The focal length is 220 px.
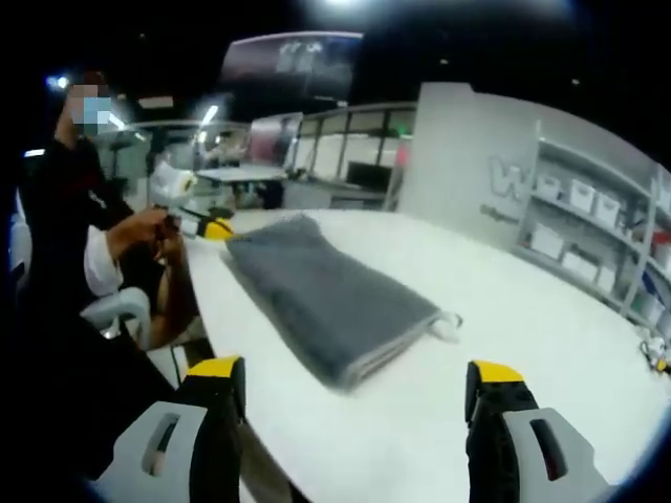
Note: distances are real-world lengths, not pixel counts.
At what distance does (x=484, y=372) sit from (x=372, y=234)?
24.63 inches

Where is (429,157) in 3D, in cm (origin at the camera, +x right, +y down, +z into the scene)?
(109.1, -140.6, 268.8)

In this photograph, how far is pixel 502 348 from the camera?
0.799 feet

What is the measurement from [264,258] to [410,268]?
302 mm

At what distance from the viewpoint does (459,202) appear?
259.0 cm

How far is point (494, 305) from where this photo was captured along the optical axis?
36.9 cm

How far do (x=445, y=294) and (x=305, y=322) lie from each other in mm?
277

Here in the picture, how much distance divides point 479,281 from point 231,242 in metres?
0.549

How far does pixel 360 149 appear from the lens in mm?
4015

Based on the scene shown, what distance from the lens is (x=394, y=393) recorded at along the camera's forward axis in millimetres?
171

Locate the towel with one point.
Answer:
(330, 293)

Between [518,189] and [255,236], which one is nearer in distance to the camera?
[255,236]

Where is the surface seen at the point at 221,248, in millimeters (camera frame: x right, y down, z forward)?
(-249, -22, 382)

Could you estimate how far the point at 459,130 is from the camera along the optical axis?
2.331m

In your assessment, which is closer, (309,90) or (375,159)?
(309,90)

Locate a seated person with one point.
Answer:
(89, 242)

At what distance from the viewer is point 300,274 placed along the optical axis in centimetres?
28.8

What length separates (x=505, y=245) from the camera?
7.446 feet

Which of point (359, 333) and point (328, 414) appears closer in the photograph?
point (328, 414)
